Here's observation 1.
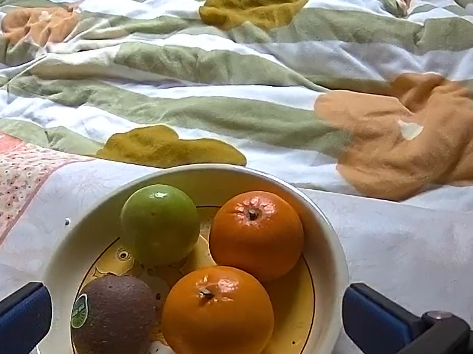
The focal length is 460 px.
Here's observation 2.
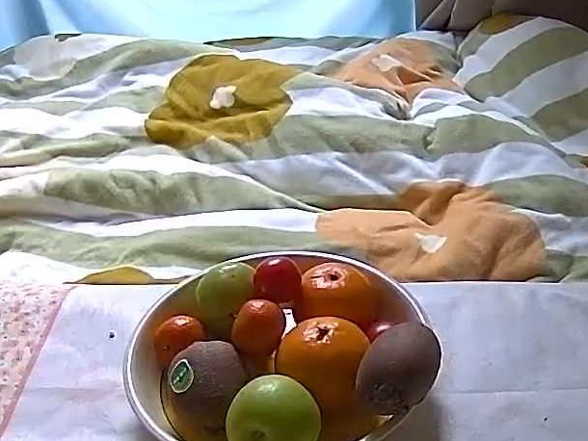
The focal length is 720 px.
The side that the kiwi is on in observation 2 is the right.
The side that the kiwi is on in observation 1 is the left.
